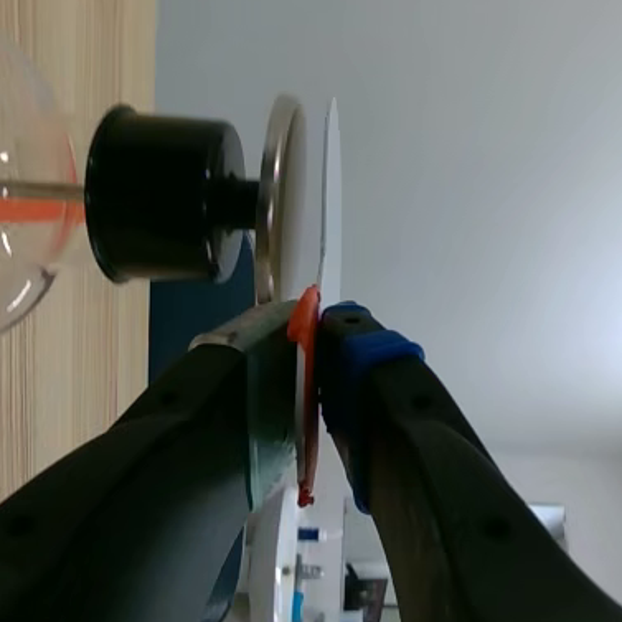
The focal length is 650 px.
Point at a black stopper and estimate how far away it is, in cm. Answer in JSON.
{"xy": [170, 198], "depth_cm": 12.9}
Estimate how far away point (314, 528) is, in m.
2.532
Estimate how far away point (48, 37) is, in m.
0.332
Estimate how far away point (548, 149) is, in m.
1.313
